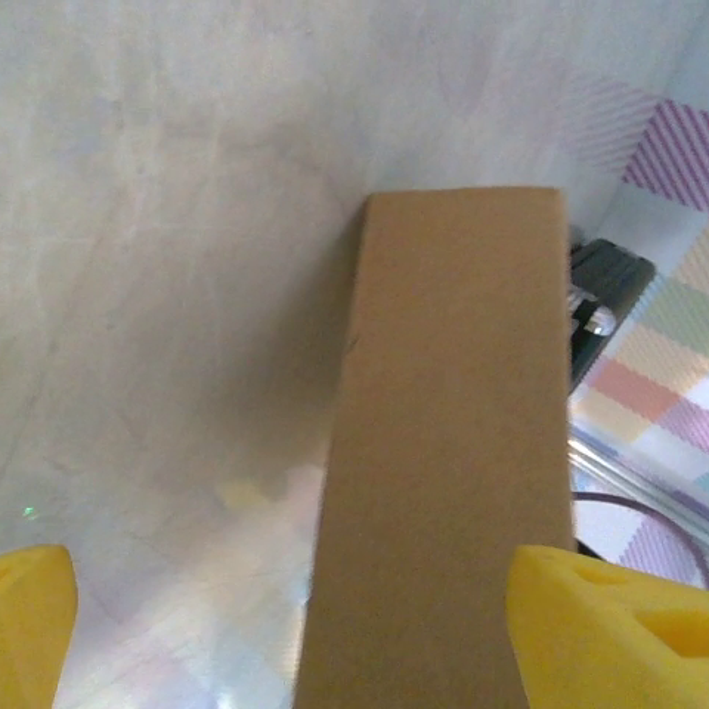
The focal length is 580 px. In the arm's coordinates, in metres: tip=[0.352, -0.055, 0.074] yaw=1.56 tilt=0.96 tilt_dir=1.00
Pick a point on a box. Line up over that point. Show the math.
Box: at (455, 443)
Going straight down, the gripper lands at: (71, 395)
Error right in the picture ≈ 0.051 m
Error up in the picture ≈ -0.021 m
Picture right, in the arm's axes = (cos(yaw), sin(yaw)) = (cos(1.56), sin(1.56)) = (0.011, 1.000)
Picture up, in the arm's axes = (-sin(yaw), cos(yaw)) = (-1.000, 0.011)
Move = error right × picture right + error up × picture up = 0.051 × (0.011, 1.000) + (-0.021) × (-1.000, 0.011) = (0.022, 0.051) m
Target = tip + move = (0.352, -0.055) + (0.022, 0.051) = (0.374, -0.004) m
Distance to move = √(0.022² + 0.051²) = 0.056 m
Lined up before the move (within 0.02 m)? 0.056 ≥ 0.02, so no
